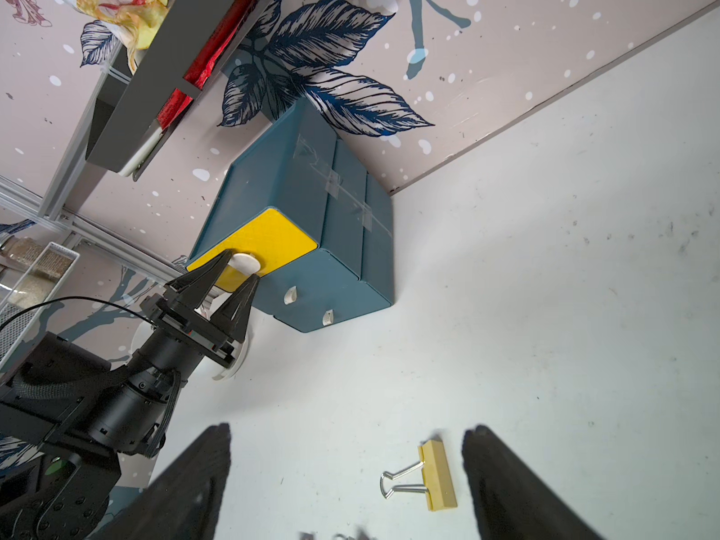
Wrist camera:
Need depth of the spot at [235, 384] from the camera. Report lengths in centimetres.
59.0
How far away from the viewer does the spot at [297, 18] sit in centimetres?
42.9
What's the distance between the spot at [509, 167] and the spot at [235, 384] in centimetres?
59.4
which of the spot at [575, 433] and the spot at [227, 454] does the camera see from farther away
spot at [575, 433]
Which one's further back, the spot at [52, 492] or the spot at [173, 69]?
spot at [173, 69]
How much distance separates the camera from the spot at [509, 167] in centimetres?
43.2
